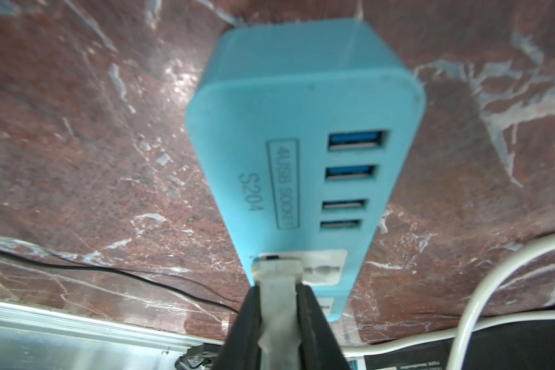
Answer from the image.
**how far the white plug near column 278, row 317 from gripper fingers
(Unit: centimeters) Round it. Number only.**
2

